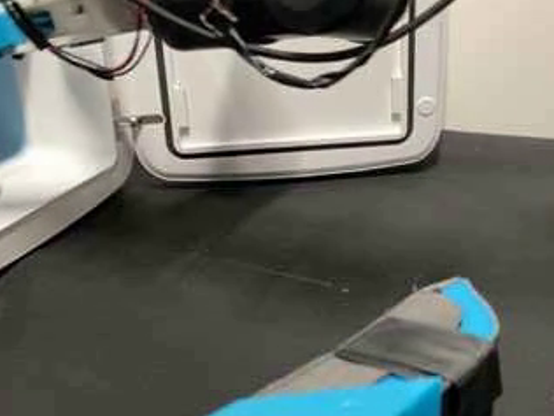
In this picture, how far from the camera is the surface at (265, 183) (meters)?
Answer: Around 0.668 m
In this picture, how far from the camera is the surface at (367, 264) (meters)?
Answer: Around 0.516 m
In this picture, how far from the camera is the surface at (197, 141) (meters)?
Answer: Around 0.662 m
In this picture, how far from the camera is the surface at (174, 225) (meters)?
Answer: Around 0.594 m
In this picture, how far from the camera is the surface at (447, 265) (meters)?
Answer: Around 0.507 m
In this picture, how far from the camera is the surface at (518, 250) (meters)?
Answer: Around 0.524 m
